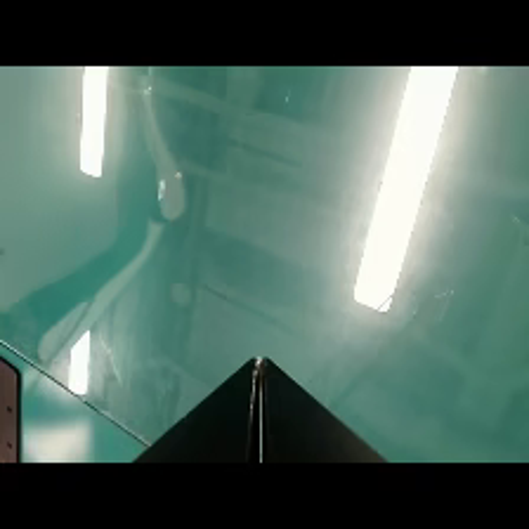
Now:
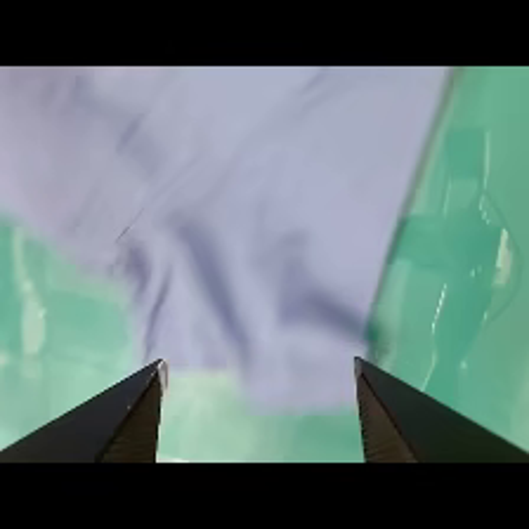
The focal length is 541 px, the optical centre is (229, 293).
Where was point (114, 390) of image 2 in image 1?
on the gripper
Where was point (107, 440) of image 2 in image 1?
on the gripper
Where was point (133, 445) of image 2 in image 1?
on the gripper
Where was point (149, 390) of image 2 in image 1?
on the gripper
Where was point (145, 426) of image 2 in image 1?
on the gripper
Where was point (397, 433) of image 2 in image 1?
on the gripper
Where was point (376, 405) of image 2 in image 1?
on the gripper
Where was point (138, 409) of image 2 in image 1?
on the gripper
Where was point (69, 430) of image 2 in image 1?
on the gripper
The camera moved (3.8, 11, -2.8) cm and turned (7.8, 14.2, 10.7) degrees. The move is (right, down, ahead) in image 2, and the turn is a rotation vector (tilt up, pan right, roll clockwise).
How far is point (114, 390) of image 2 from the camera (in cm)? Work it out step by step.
In image 1: it moves with the camera, so can't triangulate
Estimated depth ~ 14.1 cm
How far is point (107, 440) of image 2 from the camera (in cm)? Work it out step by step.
In image 1: it moves with the camera, so can't triangulate
Estimated depth ~ 11.9 cm
